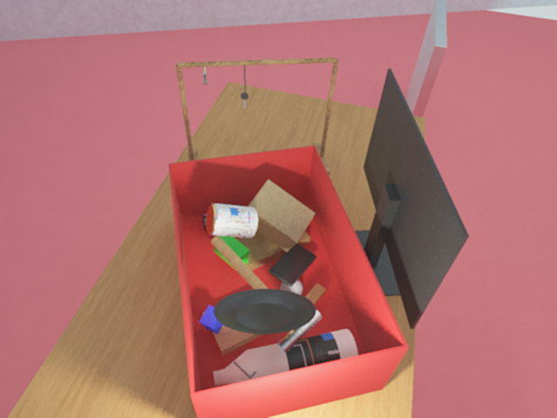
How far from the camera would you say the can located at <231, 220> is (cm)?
97.1 cm
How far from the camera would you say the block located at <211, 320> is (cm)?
96.3 cm
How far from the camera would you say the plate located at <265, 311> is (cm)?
85.9 cm
